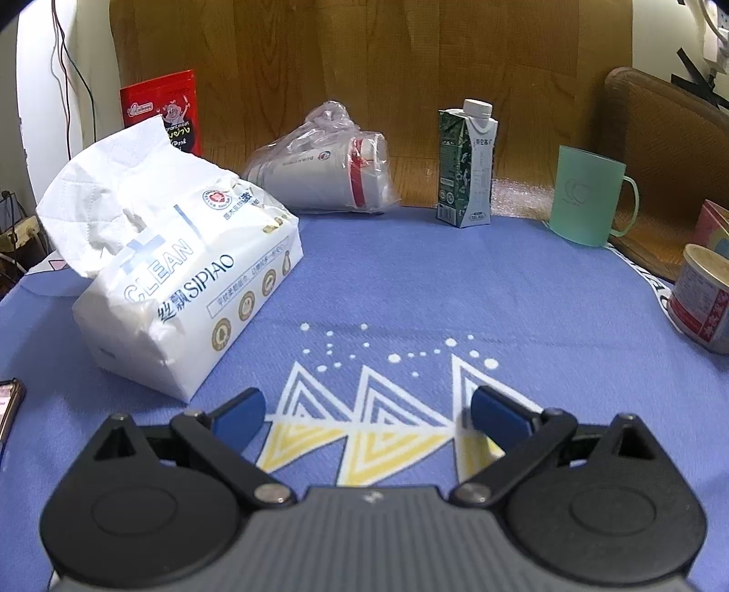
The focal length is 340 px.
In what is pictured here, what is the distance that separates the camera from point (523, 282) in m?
0.232

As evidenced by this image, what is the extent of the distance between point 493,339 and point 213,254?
0.159 m

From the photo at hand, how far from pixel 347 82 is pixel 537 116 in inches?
9.47

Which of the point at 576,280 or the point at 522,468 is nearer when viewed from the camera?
the point at 522,468

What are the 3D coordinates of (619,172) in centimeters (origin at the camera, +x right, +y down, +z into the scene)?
(25.9, -14.1, 26.2)

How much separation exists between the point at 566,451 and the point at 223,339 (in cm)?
16.1

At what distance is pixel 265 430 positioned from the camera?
13.6cm

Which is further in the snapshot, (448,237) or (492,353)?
(448,237)

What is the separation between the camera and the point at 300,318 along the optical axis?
0.650ft

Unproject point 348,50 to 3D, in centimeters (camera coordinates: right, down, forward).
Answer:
(-2.9, -31.1, 32.2)

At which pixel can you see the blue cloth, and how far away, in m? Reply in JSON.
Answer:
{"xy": [410, 283], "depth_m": 0.230}

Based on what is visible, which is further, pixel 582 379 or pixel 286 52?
pixel 286 52

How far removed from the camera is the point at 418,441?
5.17 inches

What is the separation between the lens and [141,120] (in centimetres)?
24.8

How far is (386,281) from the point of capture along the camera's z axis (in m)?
0.232

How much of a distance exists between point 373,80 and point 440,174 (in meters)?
0.157

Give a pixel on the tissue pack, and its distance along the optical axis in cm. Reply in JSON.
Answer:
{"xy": [182, 273], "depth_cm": 14.4}

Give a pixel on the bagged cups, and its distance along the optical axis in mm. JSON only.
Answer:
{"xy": [328, 176], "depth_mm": 317}

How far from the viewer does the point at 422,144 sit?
0.384 metres

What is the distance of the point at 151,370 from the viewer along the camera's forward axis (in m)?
0.131
